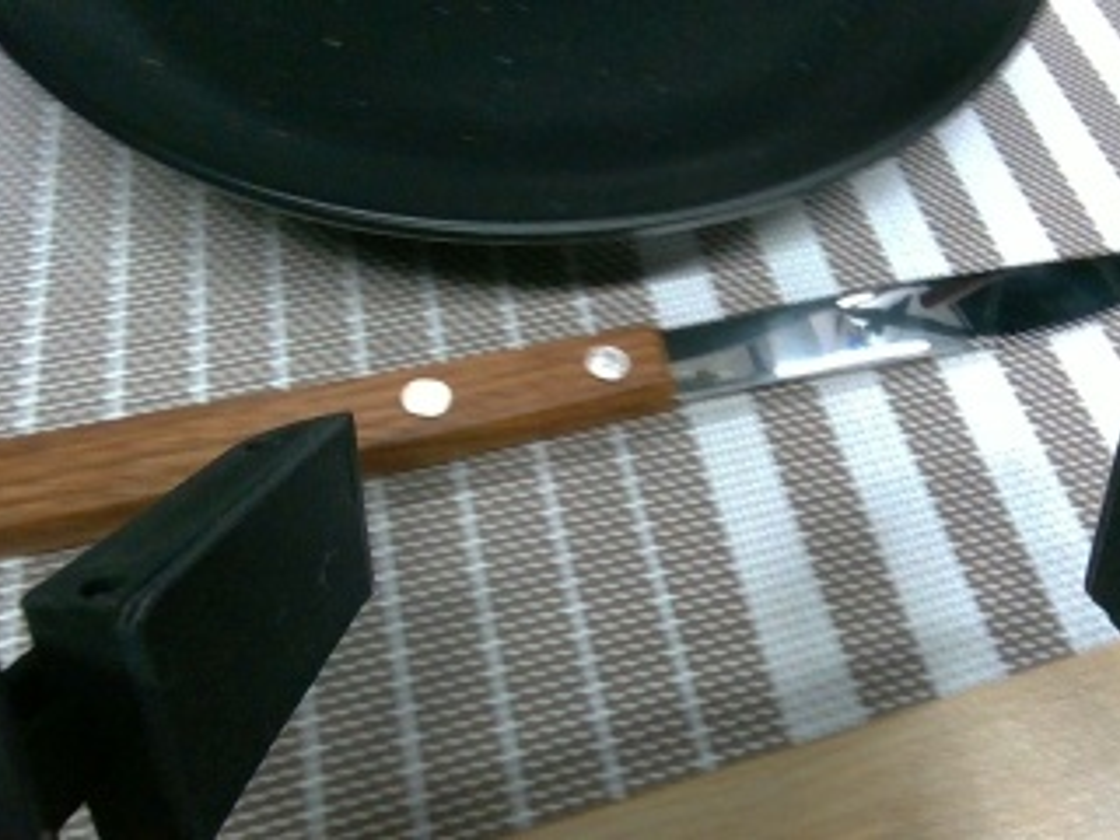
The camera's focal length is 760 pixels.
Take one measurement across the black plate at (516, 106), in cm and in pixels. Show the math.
True size ≈ 13.1 cm
Opposite edges: (89, 122), (943, 122)
Size in pixels = 943 - 89 = 854 px
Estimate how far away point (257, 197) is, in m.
0.108
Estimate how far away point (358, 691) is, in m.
0.105
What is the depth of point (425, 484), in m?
0.118
